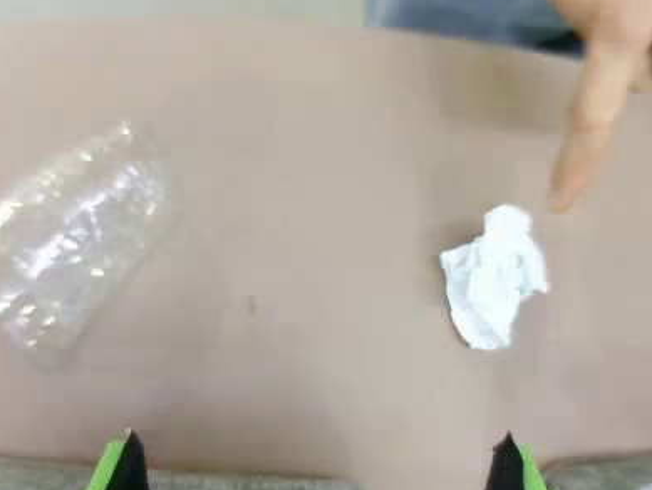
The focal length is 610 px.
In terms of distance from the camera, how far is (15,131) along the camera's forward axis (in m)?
0.316

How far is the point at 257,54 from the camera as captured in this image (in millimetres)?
345

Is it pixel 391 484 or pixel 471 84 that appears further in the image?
pixel 471 84

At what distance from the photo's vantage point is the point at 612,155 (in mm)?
362

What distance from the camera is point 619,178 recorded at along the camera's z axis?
0.358 metres

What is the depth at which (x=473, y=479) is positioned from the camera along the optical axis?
305mm

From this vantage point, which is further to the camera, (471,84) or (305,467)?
(471,84)

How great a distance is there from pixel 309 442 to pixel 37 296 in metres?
0.163

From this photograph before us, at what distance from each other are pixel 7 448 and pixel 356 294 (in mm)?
204

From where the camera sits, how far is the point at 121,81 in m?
0.331

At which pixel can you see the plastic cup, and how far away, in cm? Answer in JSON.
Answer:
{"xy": [56, 237], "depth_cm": 30.5}

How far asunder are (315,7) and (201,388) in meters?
1.196

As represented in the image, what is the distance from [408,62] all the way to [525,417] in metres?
0.215

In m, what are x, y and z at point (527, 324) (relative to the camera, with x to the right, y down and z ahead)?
(0.114, 0.043, 0.329)

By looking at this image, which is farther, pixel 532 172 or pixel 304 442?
pixel 532 172

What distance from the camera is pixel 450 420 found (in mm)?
310

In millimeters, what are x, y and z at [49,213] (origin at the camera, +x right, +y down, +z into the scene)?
(-149, -19, 307)

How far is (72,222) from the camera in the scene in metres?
0.308
